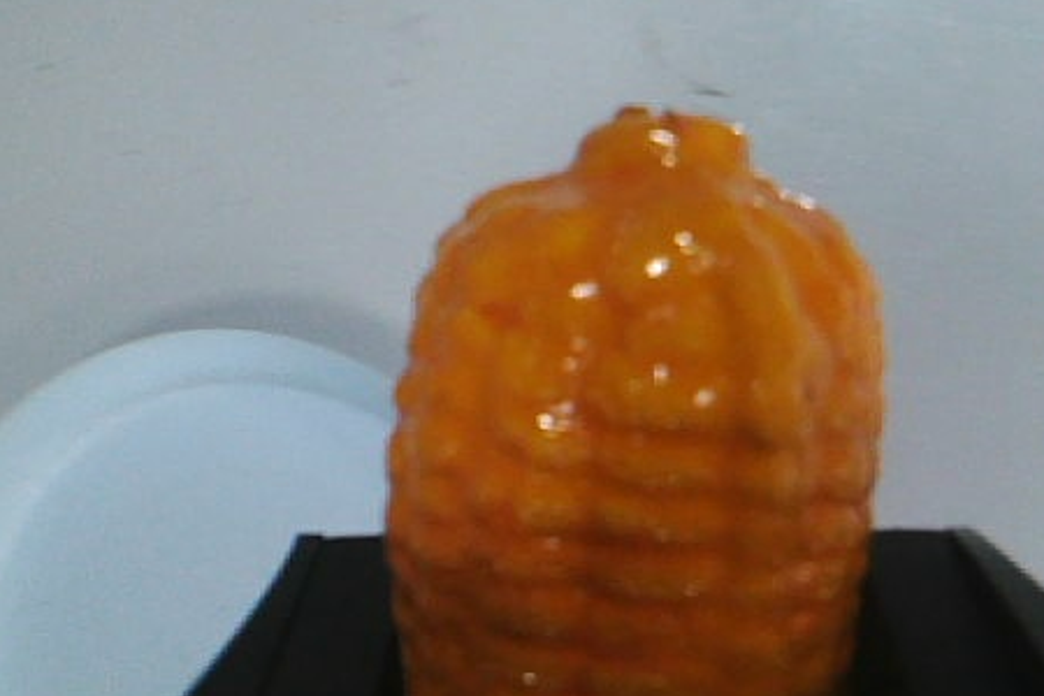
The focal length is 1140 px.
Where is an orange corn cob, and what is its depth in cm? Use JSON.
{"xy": [641, 383], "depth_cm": 8.7}
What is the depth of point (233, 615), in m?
0.312
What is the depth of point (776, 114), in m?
0.309
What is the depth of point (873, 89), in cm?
30.6
